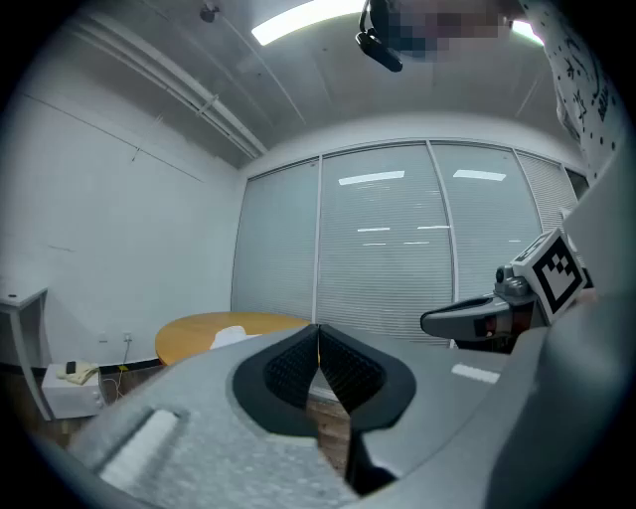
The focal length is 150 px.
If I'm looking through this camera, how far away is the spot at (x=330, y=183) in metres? 1.46 meters
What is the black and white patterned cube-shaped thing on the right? A visual marker cube
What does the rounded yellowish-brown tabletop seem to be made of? Wood
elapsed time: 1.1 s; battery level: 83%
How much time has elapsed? The elapsed time is 1.1 s.
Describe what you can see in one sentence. A fisheye view of a white-walled room with large windows covered by blinds, a round wooden table, black gripper fingers in front, and part of a person at the upper right near another gripper with a patterned marker cube.
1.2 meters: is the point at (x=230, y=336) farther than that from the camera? No
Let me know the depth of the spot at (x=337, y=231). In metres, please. 1.33 meters
